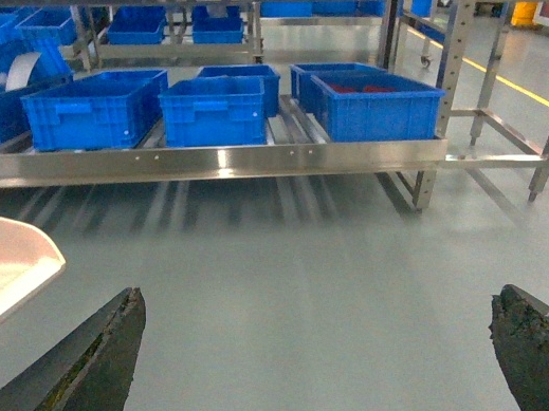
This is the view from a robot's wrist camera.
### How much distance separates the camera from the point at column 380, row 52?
~1.97 m

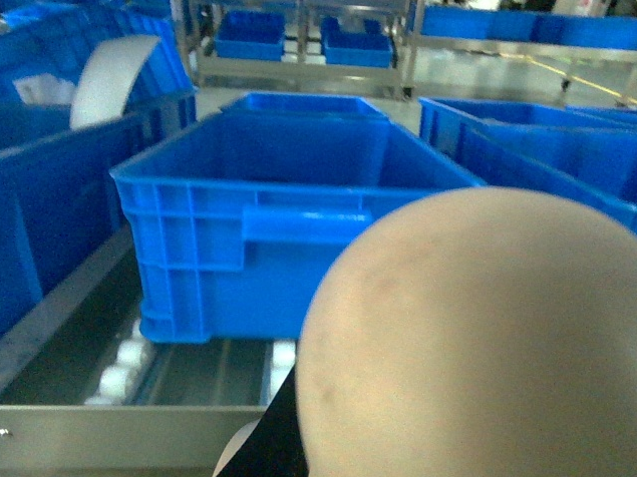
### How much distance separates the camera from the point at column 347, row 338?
~0.07 m

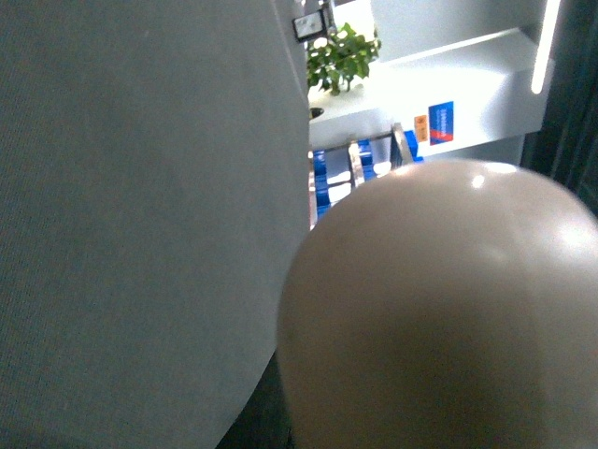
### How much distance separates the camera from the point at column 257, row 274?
~0.52 m

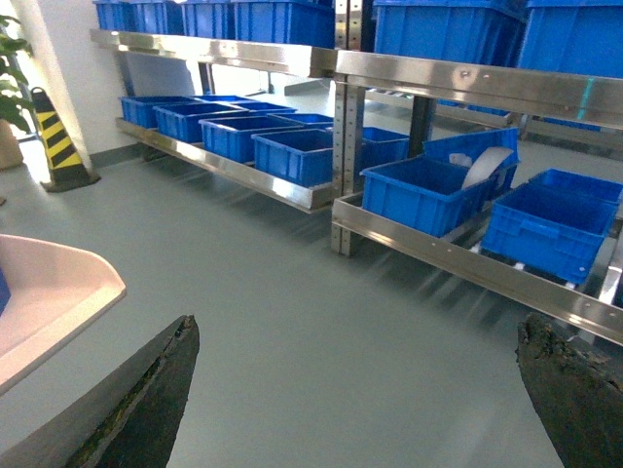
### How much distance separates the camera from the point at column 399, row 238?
~1.43 m

